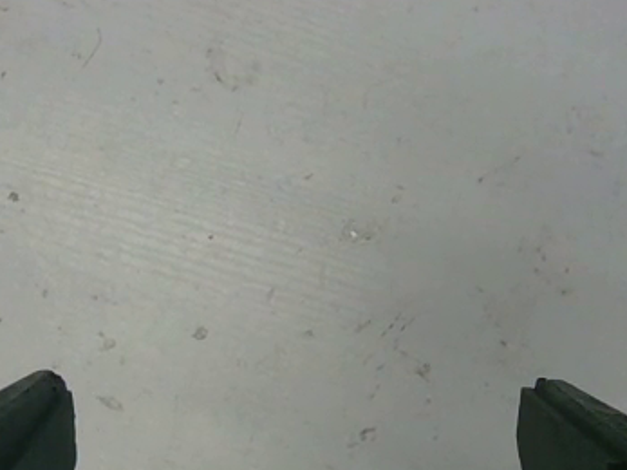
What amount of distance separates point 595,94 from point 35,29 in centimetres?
23.7

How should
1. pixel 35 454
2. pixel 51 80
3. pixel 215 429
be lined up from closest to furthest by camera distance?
pixel 35 454, pixel 215 429, pixel 51 80

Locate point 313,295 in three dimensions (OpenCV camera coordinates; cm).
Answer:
(0.0, 2.5, 31.8)

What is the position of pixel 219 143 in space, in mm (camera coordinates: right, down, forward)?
(-39, -37, 327)

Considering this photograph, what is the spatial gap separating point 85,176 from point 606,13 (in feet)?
0.756

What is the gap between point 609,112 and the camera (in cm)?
33.6

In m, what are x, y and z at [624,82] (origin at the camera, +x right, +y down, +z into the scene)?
(0.132, -0.064, 0.338)

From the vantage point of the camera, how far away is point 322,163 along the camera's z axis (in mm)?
327

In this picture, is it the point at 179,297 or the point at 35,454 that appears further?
the point at 179,297

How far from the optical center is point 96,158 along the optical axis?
0.324m

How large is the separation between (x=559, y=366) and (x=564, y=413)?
0.207 metres

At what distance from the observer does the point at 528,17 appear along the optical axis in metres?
0.341

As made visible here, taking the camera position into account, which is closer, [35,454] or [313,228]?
[35,454]

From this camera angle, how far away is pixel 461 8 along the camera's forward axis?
34.1 cm

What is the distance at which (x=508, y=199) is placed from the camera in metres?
0.328

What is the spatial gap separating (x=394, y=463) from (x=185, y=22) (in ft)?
0.659

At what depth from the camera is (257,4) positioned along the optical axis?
0.337 m

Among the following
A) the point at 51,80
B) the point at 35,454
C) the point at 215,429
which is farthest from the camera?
the point at 51,80

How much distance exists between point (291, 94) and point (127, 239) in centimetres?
9.0

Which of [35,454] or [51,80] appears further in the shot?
[51,80]

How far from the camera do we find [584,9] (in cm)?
34.3

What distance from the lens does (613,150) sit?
333 millimetres

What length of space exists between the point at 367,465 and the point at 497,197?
0.122 meters
